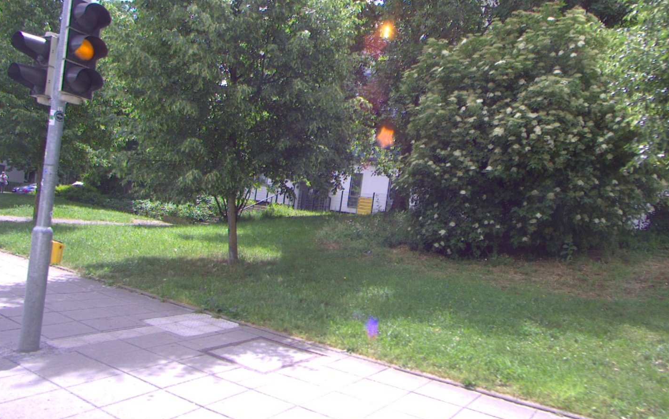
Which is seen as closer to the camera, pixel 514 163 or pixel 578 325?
pixel 578 325

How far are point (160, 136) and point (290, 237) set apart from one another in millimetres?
7326

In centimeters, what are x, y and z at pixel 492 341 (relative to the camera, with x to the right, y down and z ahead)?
(193, 155, 552)

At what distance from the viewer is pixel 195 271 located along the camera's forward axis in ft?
29.7

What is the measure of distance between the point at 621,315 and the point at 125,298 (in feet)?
25.5

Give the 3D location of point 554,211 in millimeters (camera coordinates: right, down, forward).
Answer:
(5466, 46, 11333)

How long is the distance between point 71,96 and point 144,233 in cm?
1130

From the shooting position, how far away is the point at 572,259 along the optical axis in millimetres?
11007

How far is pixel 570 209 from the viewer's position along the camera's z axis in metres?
10.4

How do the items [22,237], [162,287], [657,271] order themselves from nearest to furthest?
[162,287], [657,271], [22,237]

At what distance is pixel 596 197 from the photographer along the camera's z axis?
1019 centimetres

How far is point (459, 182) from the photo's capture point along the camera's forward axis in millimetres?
10817

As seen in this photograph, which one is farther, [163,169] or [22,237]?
[22,237]

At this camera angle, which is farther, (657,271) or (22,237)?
(22,237)

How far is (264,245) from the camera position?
13.3 m

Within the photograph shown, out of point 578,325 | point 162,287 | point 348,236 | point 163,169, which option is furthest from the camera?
point 348,236

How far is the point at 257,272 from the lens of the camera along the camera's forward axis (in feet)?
30.5

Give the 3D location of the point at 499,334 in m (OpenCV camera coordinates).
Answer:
(2.15, 1.56, 5.87)

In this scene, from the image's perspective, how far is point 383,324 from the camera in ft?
20.1

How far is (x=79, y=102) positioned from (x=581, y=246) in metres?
12.4

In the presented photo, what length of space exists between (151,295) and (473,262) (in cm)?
728

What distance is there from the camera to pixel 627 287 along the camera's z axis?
9.07 meters

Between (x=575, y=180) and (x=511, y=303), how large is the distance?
409 cm
